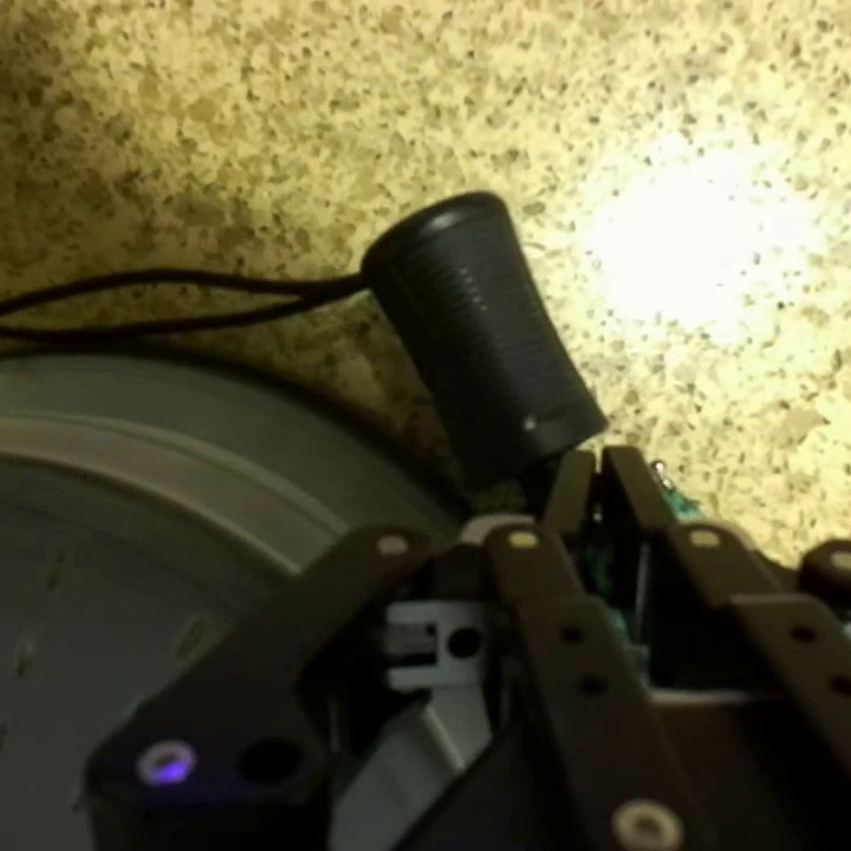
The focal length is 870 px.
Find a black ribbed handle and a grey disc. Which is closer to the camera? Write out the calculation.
Black ribbed handle: pixel (447, 275), depth ≈ 17.4 cm
Grey disc: pixel (21, 533), depth ≈ 13.7 cm
Compare the depths: 13.7 < 17.4
Closer to the camera: grey disc
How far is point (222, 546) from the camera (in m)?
0.147
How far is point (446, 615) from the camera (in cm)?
11.1
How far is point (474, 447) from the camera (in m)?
0.179
